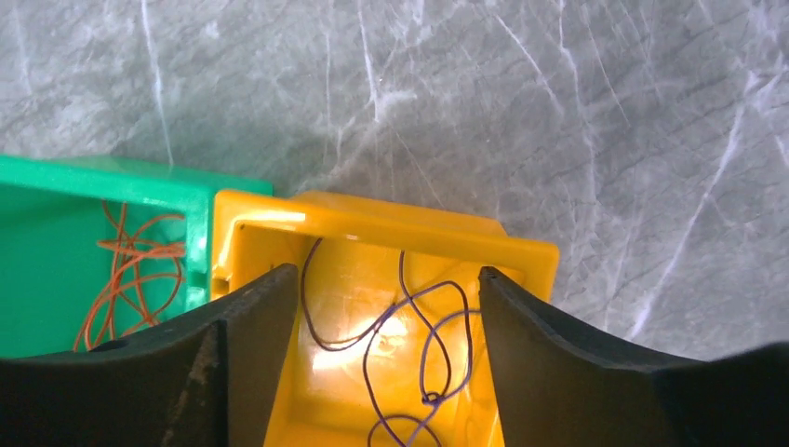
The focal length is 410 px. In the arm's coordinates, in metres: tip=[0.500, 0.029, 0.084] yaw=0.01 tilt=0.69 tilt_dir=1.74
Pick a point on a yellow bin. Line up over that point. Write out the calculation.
Yellow bin: at (445, 237)
Spot straight below the gripper: (409, 232)
Gap right in the picture ≈ 0.022 m
Gap up in the picture ≈ 0.016 m
Picture right, in the arm's axes = (cos(yaw), sin(yaw)) = (cos(0.01), sin(0.01)) = (1.000, 0.010)
Picture up, in the arm's axes = (-sin(yaw), cos(yaw)) = (-0.010, 1.000)
Move = gap right × picture right + gap up × picture up = 0.022 × (1.000, 0.010) + 0.016 × (-0.010, 1.000) = (0.022, 0.016) m
Goal = tip + move = (0.500, 0.029) + (0.022, 0.016) = (0.522, 0.045) m
Distance to move = √(0.022² + 0.016²) = 0.027 m
Lined up before the move (within 0.02 m)? 0.027 ≥ 0.02, so no
